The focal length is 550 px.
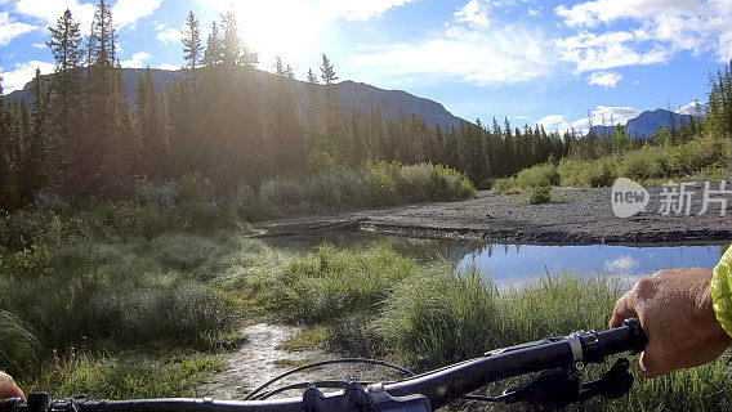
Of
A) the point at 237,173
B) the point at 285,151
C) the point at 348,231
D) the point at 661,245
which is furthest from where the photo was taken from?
the point at 285,151

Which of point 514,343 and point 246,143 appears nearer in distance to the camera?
point 514,343

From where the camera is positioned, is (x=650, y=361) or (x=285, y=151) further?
(x=285, y=151)

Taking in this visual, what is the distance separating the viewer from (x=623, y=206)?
45.5 ft

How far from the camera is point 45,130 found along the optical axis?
36102 millimetres

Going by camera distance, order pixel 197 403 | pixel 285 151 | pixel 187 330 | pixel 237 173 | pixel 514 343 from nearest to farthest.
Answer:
pixel 197 403
pixel 514 343
pixel 187 330
pixel 237 173
pixel 285 151

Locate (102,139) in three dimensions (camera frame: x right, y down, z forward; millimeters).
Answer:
(-14694, -3721, 31038)

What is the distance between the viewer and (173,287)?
297 inches

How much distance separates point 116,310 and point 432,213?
12.2 m

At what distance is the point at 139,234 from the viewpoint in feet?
48.7

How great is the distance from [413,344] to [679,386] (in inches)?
88.1

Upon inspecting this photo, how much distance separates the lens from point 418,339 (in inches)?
192

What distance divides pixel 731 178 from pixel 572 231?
1024 cm

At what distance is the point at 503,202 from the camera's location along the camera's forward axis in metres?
20.1

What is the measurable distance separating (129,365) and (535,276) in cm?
527

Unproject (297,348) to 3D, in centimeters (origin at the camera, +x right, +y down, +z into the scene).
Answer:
(-69, 144, 561)

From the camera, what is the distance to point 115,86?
1822 inches

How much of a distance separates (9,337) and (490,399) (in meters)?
5.30

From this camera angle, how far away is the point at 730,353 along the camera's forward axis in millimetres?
3652

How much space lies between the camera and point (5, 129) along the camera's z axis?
112ft

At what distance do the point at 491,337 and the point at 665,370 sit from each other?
3.34 metres

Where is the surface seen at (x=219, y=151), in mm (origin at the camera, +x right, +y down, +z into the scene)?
(-8231, -3104, 31189)

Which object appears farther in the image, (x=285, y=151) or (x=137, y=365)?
(x=285, y=151)
